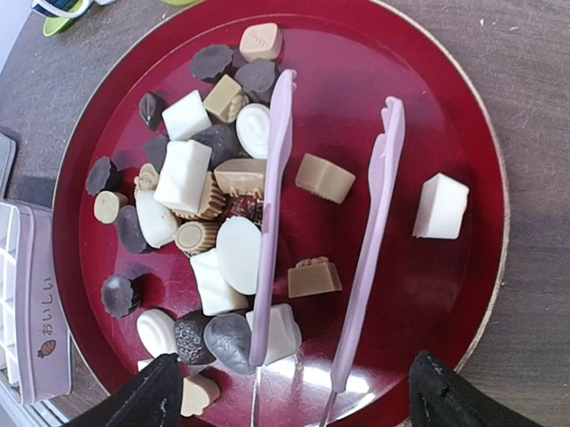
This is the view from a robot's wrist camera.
On the wrist cam picture, the cream block located at (184, 169) is away from where the fingers aim, vertically, by 4.8 centimeters up.
The approach depth from the fingertips to the red plate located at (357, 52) is about 12.3 centimeters.
The depth of the chocolate located at (103, 177) is 18.5 centimeters.
In the pointing direction, the distance still to close between the jaws and the cream block located at (184, 169) is 7.8 centimeters.
The gripper's remaining advance to be level with the cream cube located at (442, 208) is 4.2 centimeters.
The horizontal and vertical correction to target the chocolate located at (103, 177) is 13.3 centimeters to the left and 3.5 centimeters up.
